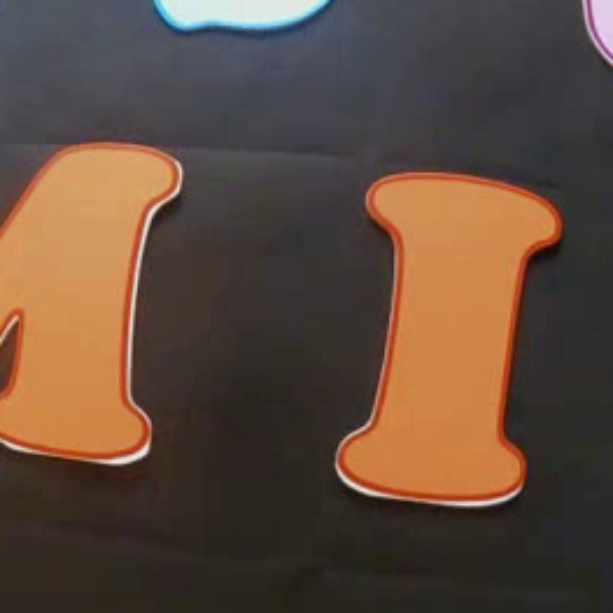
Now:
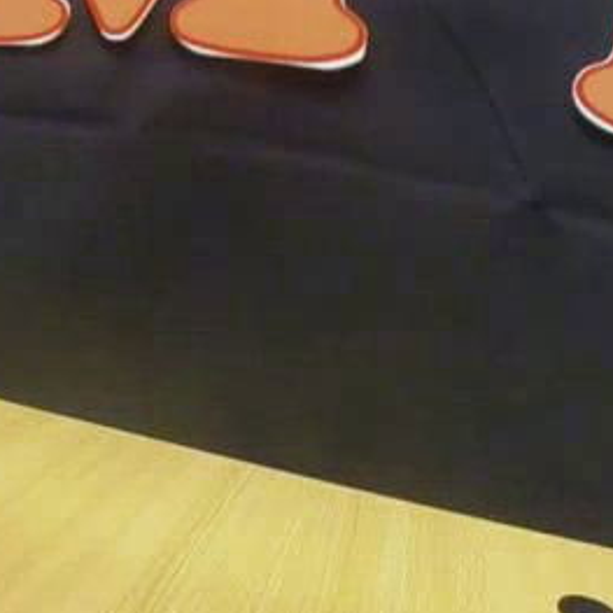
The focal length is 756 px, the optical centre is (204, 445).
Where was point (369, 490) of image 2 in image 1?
out of view
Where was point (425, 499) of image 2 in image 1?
out of view
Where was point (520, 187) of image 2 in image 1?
[295, 549]
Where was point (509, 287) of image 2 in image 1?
out of view
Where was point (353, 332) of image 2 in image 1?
out of view
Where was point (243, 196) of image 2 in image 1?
[60, 568]
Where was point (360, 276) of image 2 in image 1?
out of view
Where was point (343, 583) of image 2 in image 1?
out of view
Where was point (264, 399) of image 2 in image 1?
out of view
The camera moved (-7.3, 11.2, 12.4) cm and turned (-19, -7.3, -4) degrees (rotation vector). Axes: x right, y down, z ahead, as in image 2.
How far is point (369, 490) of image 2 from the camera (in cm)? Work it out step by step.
In image 1: out of view, so can't triangulate
Depth: about 65.2 cm
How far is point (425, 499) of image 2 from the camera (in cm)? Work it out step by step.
In image 1: out of view, so can't triangulate
Depth: about 63.9 cm
